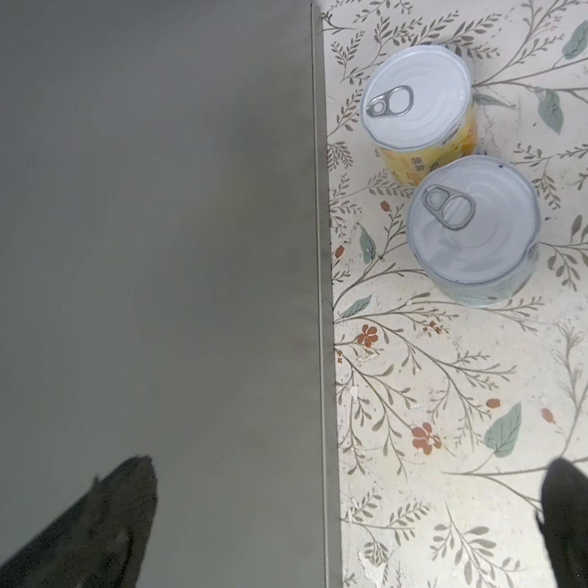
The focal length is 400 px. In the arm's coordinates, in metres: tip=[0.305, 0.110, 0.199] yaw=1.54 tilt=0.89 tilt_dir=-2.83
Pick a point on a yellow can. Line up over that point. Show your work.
Yellow can: at (419, 102)
Going straight down, the gripper lands at: (457, 435)
Offset right in the image ≈ 0.005 m, ignoring height (the point only appears left of the landing spot because of the viewpoint)
Offset up in the image ≈ 0.193 m
Image right, in the arm's axes = (cos(yaw), sin(yaw)) = (cos(1.54), sin(1.54)) = (0.031, 1.000)
Image up, in the arm's axes = (-sin(yaw), cos(yaw)) = (-1.000, 0.031)
Move = offset right × image right + offset up × image up = 0.005 × (0.031, 1.000) + 0.193 × (-1.000, 0.031) = (-0.193, 0.011) m
New position = tip + move = (0.305, 0.110) + (-0.193, 0.011) = (0.112, 0.121) m
Distance to move = √((-0.193)² + 0.011²) = 0.193 m
Lined up to begin with (within 0.02 m)? 0.193 ≥ 0.02, so no
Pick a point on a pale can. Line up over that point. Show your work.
Pale can: at (475, 225)
Going straight down, the gripper lands at: (457, 435)
Offset right in the image ≈ 0.030 m
Offset up in the image ≈ 0.107 m
Image right, in the arm's axes = (cos(yaw), sin(yaw)) = (cos(1.54), sin(1.54)) = (0.031, 1.000)
Image up, in the arm's axes = (-sin(yaw), cos(yaw)) = (-1.000, 0.031)
Move = offset right × image right + offset up × image up = 0.030 × (0.031, 1.000) + 0.107 × (-1.000, 0.031) = (-0.106, 0.033) m
New position = tip + move = (0.305, 0.110) + (-0.106, 0.033) = (0.199, 0.143) m
Distance to move = √((-0.106)² + 0.033²) = 0.111 m
Lined up to begin with (within 0.02 m)? 0.111 ≥ 0.02, so no
